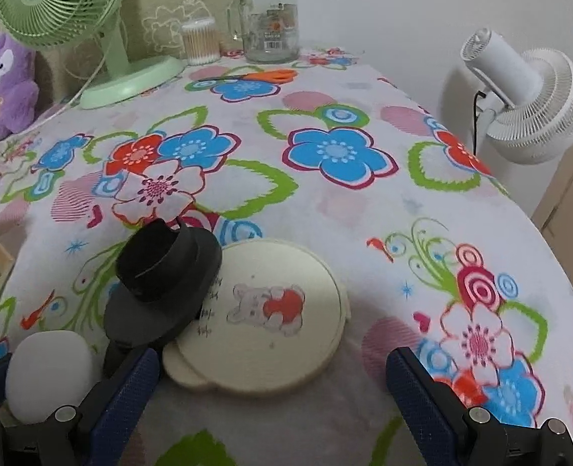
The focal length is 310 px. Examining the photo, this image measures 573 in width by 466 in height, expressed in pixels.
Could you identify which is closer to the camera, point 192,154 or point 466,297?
point 466,297

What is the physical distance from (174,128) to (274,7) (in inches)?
9.46

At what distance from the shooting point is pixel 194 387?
103 mm

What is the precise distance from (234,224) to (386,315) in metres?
0.093

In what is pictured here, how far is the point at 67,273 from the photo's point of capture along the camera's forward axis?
5.88 inches

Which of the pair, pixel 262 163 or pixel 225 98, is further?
pixel 225 98

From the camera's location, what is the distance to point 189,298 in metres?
0.119

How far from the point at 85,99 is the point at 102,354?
0.416 metres

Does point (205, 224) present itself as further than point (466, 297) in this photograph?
Yes

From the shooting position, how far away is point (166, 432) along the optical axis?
0.094 meters

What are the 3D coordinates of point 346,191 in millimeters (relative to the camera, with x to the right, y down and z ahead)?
(37, -26, 186)

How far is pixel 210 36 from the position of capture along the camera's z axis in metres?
0.406

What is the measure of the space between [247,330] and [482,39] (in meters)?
0.613

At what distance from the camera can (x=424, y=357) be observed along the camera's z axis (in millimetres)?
112

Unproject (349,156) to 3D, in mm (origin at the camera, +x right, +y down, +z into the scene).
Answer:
(45, -56, 215)

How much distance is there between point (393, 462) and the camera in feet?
0.275

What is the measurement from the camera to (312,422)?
0.320 ft
